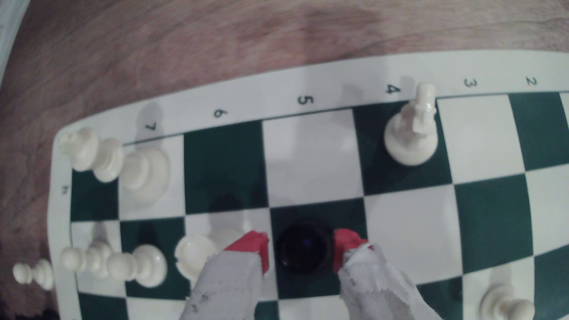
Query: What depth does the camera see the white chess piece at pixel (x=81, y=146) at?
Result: Its depth is about 4.0 inches.
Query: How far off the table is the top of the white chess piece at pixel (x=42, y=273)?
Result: Its top is 1.2 inches up.
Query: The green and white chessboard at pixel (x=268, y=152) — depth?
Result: Roughly 6.0 inches.
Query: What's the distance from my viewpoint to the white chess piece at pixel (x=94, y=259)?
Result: About 5.5 inches.
